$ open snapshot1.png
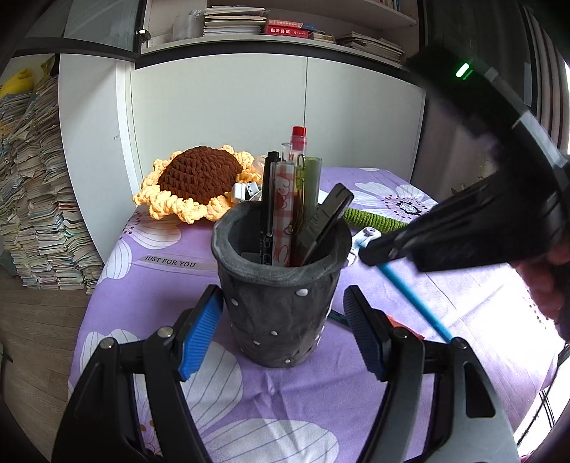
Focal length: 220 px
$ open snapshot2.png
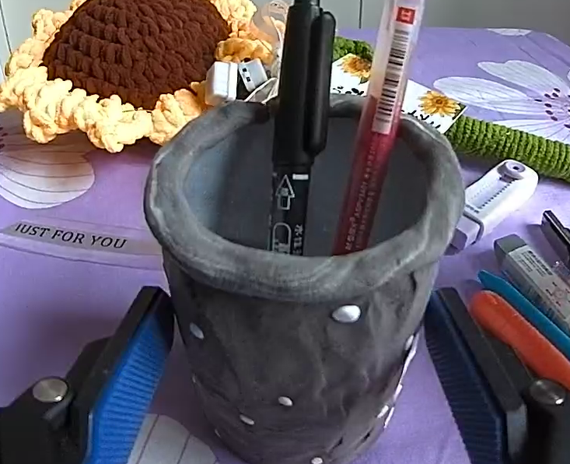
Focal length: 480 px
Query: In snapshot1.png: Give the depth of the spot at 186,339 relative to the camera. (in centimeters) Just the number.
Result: 6.9
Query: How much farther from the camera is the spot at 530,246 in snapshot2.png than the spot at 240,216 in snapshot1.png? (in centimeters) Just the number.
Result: 10.4
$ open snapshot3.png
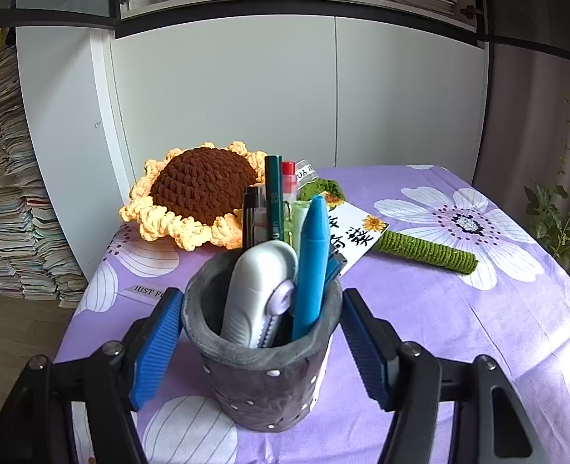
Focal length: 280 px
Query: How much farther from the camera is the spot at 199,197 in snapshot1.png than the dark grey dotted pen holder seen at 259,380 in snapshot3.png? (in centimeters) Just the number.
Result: 17.1
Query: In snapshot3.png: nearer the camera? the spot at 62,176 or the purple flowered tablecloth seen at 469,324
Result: purple flowered tablecloth seen at 469,324
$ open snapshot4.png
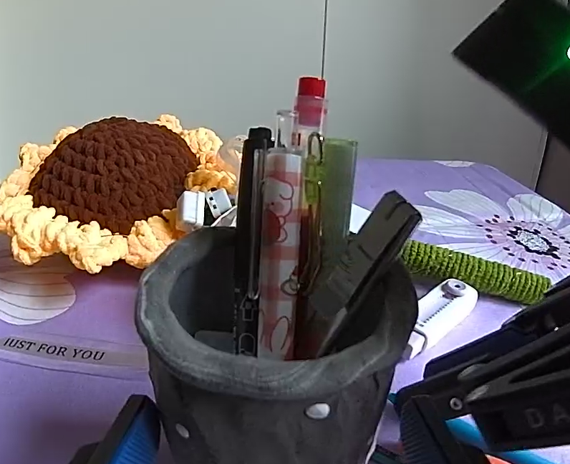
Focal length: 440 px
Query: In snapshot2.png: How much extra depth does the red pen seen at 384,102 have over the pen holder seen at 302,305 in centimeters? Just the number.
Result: 2.3
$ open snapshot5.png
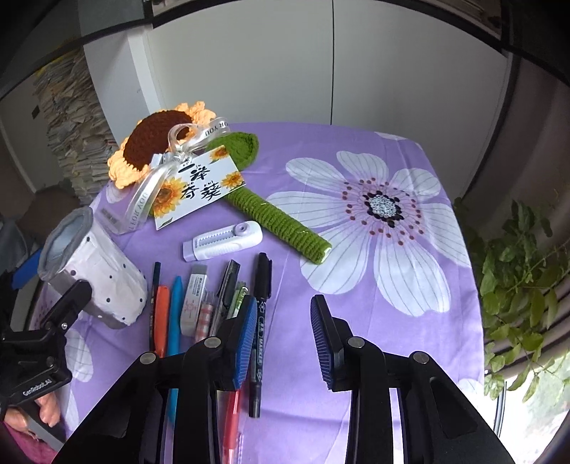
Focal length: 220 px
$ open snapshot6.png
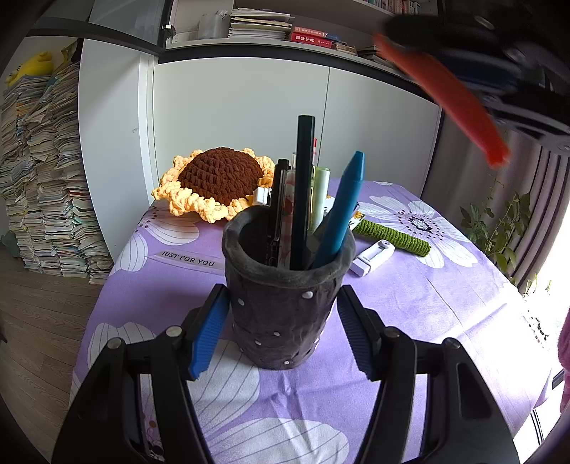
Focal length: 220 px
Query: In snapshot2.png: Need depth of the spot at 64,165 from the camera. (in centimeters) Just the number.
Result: 27.7
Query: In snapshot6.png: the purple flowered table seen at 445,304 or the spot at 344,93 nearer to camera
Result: purple flowered table seen at 445,304
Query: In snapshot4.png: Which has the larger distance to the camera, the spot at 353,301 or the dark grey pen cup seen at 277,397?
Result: spot at 353,301
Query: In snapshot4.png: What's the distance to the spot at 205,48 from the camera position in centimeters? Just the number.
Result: 59.9
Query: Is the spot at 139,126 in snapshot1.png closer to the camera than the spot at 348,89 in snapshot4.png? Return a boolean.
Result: true
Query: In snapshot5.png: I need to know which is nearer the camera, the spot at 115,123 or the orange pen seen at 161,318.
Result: orange pen seen at 161,318
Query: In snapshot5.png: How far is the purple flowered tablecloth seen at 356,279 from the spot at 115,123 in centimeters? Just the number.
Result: 88.1
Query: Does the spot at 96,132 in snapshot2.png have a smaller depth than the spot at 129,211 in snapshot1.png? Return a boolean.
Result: true
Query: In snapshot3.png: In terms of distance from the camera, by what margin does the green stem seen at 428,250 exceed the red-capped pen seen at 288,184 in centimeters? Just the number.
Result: 14.4
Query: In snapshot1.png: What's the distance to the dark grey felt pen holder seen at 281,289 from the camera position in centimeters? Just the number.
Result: 8.4
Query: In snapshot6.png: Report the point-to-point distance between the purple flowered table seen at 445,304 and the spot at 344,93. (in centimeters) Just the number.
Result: 64.4
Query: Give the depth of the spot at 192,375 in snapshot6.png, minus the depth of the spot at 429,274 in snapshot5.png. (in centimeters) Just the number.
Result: -12.0
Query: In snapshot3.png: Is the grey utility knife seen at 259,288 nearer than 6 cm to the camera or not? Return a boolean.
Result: false
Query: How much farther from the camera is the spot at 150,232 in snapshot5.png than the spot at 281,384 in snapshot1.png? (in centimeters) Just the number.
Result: 10.7
